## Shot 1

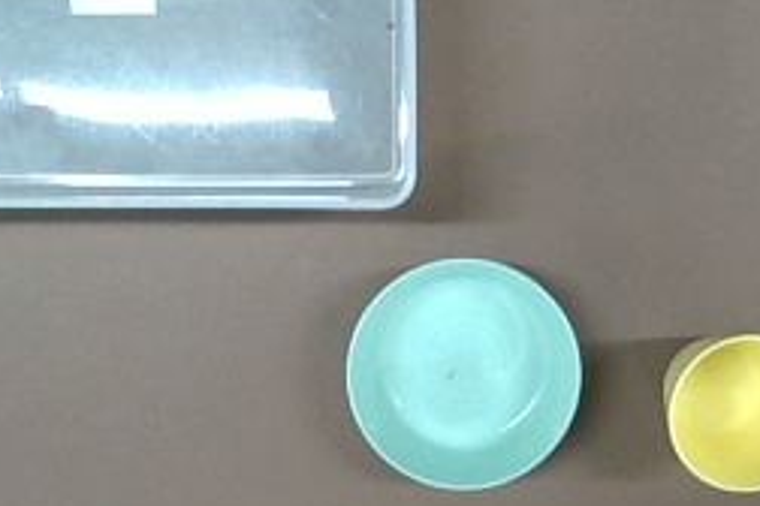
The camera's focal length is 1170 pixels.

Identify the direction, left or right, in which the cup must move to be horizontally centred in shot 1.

left

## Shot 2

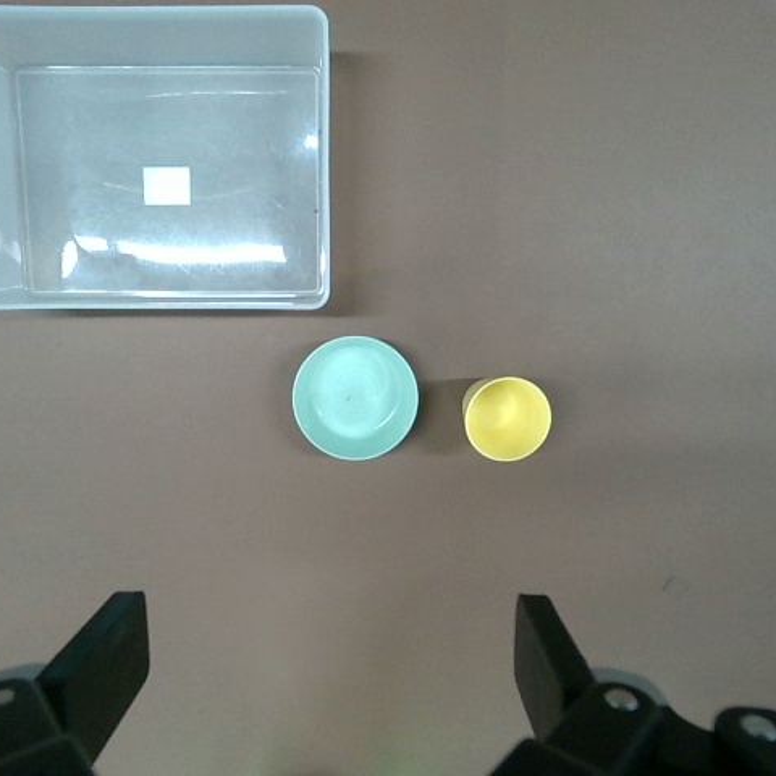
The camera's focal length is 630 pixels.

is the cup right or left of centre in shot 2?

right

